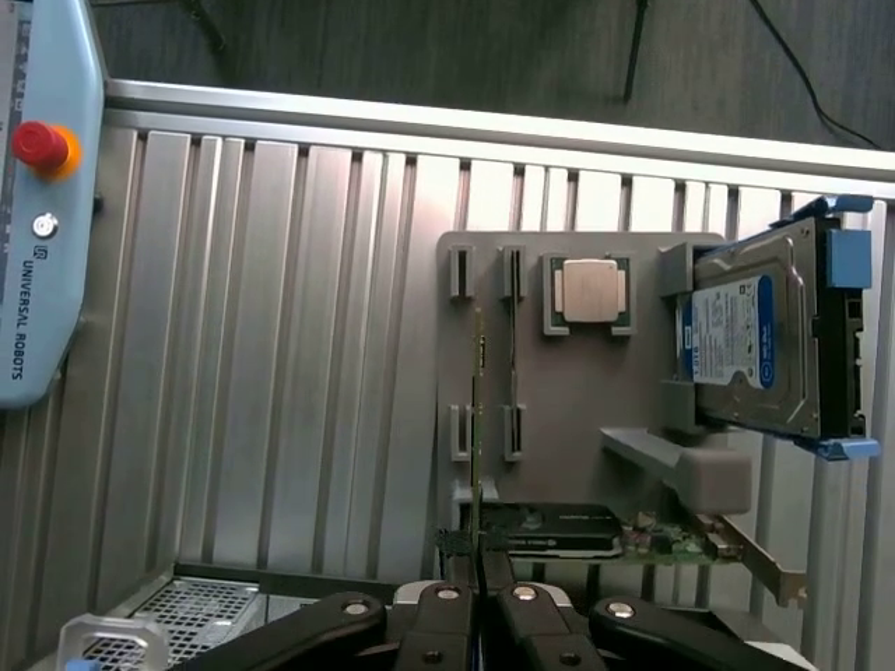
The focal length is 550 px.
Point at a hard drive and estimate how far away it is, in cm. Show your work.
Pixel: (772, 315)
Edges: (770, 433), (776, 229)
Size in pixels = sqrt((776 - 770)**2 + (433 - 229)**2) = 204 px
Actual size ~ 10.4 cm
Depth = focal length * actual size / size in pixels = 550 * 10.4 / 204 = 28.0 cm
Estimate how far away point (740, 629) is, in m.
0.358
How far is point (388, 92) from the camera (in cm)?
127.4
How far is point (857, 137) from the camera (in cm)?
130.7
